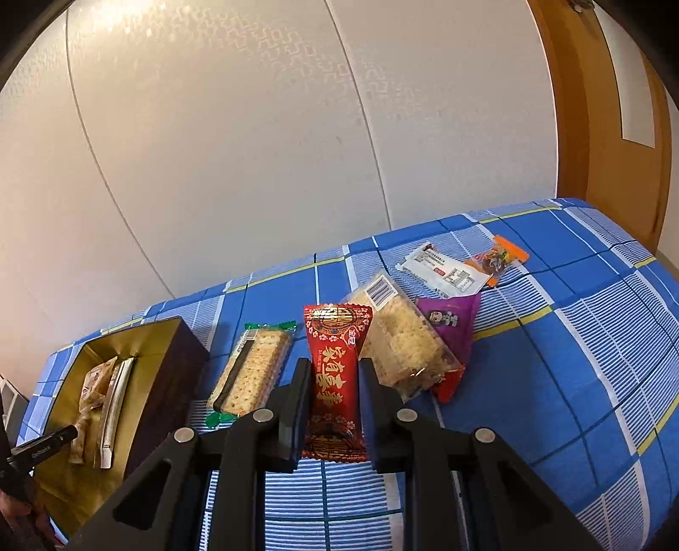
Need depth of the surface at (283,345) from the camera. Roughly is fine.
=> Somewhere near 9 inches.
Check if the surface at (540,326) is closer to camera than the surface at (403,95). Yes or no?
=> Yes.
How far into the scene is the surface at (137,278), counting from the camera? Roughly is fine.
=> The camera is 15 inches from the surface at (137,278).
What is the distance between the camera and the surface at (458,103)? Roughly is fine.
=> 10 inches from the camera.
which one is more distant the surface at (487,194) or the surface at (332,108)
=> The surface at (487,194) is further.
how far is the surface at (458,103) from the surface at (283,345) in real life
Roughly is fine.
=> ~15 inches
